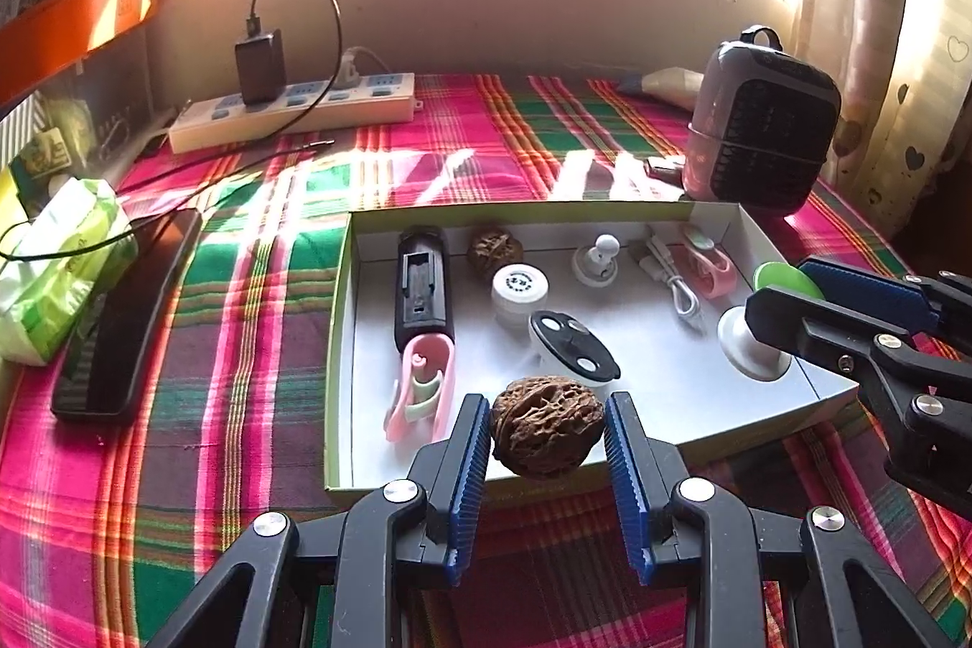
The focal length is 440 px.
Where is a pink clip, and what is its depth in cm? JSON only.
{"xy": [424, 386], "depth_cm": 16.9}
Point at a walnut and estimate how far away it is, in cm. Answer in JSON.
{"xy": [544, 419], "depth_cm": 10.6}
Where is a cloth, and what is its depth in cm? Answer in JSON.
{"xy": [552, 639], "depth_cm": 12.1}
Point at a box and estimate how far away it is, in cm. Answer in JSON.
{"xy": [695, 402], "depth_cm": 20.0}
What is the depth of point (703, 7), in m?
0.503
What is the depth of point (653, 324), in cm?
23.2
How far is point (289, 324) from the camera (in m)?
0.198
